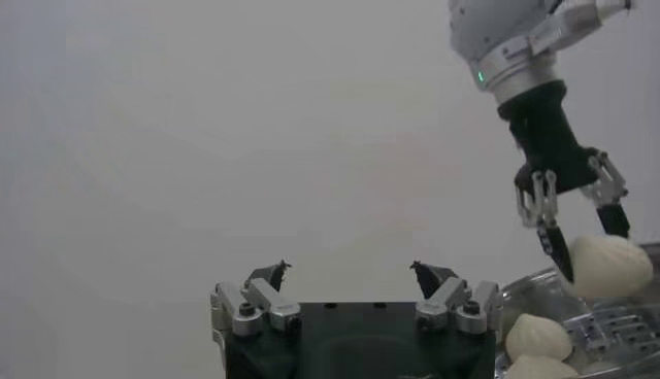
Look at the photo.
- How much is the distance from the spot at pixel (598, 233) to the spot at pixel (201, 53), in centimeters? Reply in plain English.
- Straight line: 93.2 centimeters.
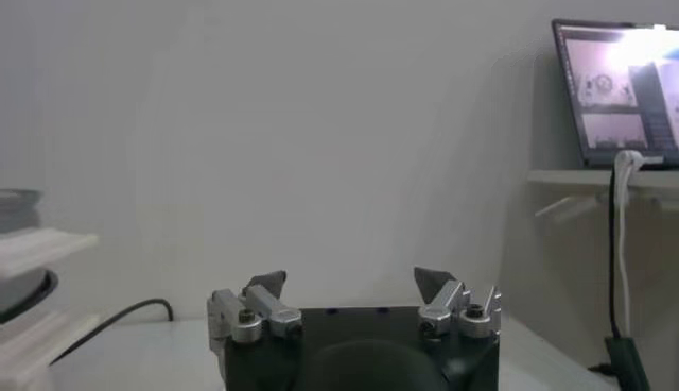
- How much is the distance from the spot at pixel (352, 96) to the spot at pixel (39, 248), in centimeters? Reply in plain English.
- Straight line: 48.8 centimeters.
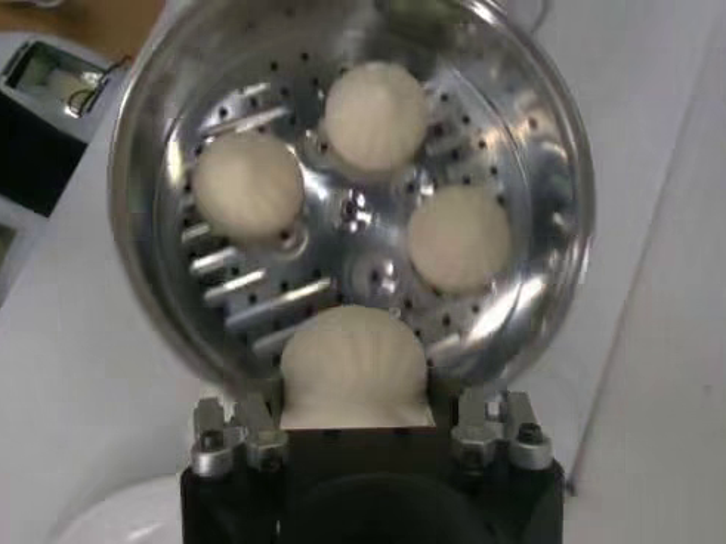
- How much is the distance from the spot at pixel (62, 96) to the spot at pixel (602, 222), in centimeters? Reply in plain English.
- Straight line: 114.4 centimeters.
